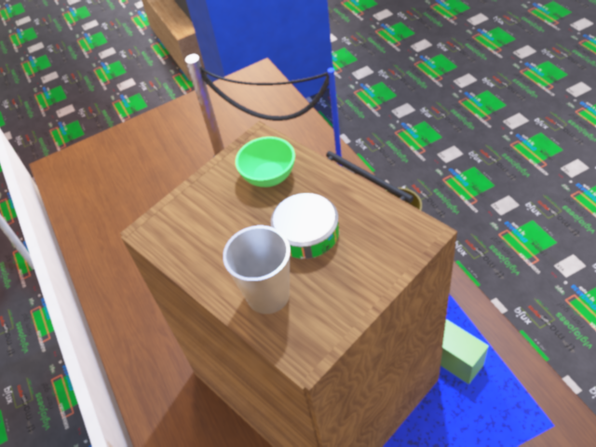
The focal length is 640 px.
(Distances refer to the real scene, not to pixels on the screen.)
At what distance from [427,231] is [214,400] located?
0.561 m

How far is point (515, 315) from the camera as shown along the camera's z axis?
222.2 cm

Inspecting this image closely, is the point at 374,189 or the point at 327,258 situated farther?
the point at 374,189

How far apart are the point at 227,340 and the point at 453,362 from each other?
475mm

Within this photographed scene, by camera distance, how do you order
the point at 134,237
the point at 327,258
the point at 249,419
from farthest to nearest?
the point at 249,419, the point at 134,237, the point at 327,258

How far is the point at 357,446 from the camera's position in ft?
3.121

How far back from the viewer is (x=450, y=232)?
0.804 m

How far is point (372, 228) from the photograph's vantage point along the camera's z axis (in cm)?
82.2

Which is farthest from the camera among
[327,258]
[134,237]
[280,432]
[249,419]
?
[249,419]

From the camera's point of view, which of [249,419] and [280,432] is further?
[249,419]

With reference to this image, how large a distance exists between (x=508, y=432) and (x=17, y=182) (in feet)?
3.616

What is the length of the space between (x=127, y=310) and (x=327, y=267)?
649 millimetres

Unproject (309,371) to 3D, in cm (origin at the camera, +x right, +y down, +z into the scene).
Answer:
(1.3, 16.3, 70.8)

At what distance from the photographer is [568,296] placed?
224.5 centimetres

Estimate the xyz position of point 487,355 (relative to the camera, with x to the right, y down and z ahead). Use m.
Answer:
(0.335, 0.234, 1.152)

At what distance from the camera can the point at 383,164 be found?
2730 millimetres

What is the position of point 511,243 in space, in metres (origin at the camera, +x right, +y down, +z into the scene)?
(0.789, 0.074, 2.407)

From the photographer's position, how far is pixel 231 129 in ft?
5.261

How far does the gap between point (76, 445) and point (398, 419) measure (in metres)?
1.439

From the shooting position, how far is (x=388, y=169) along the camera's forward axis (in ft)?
8.880

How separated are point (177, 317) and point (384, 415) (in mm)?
348

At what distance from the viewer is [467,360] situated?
107.6cm
